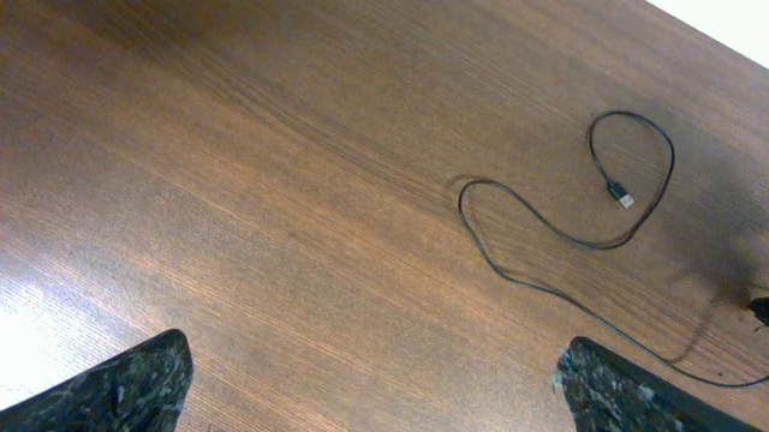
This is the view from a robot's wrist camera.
Work out how far left or right the small plug at <618, 191> is from the claw. Roughly is fine. -> Approximately 269 millimeters to the right.
If the hand keeps moving straight where it points, how far until the fingertips are level with the small plug at <618, 191>? Roughly is fine. -> Something like 346 millimeters.
